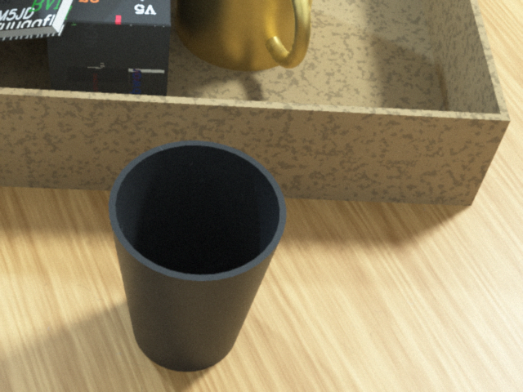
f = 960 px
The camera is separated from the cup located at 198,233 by 48.9 cm.
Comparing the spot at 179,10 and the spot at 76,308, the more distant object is the spot at 179,10.
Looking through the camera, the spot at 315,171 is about 54.6 cm away.
